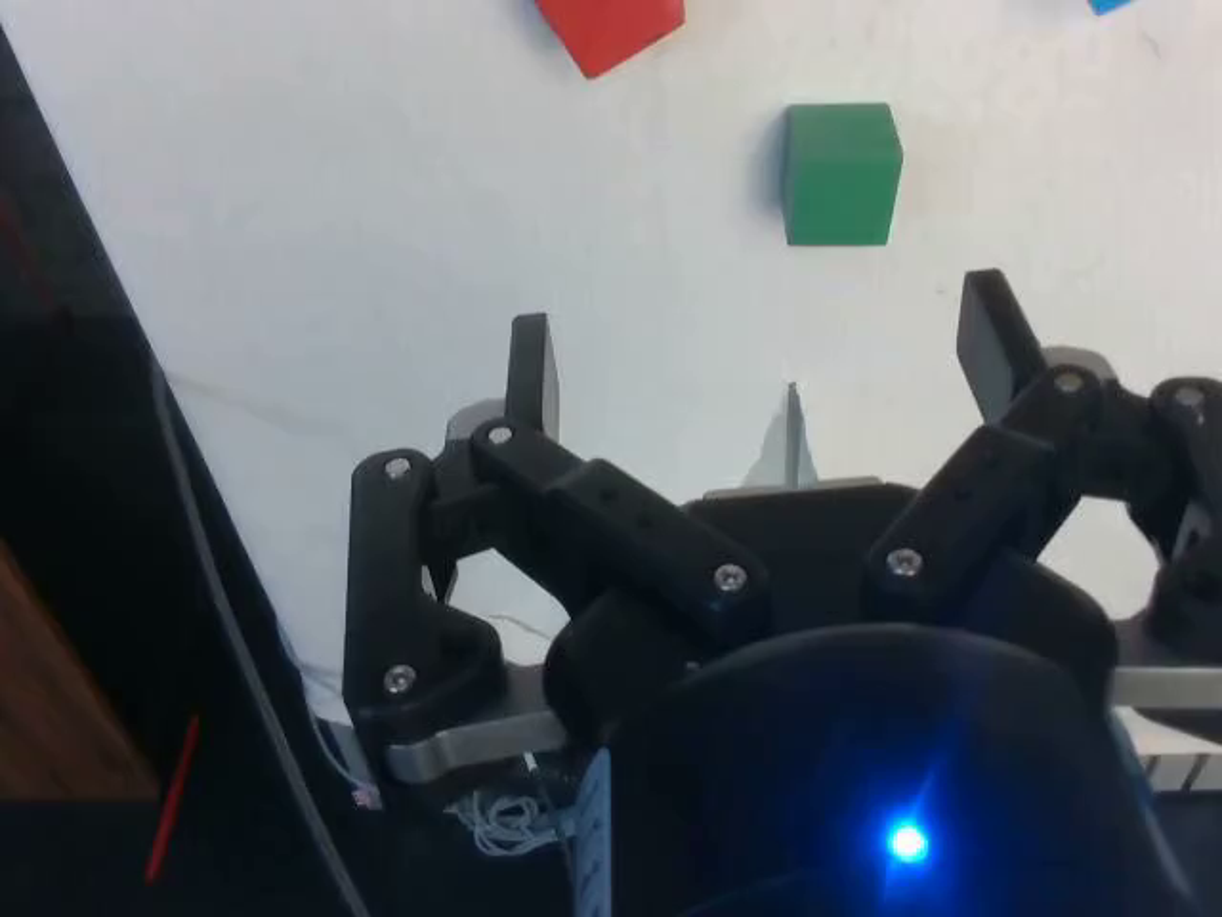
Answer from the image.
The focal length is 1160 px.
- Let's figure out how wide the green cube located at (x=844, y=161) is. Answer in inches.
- roughly 2.1 inches
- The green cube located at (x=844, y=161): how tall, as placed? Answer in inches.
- roughly 2.0 inches
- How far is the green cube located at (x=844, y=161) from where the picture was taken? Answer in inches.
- roughly 21.1 inches
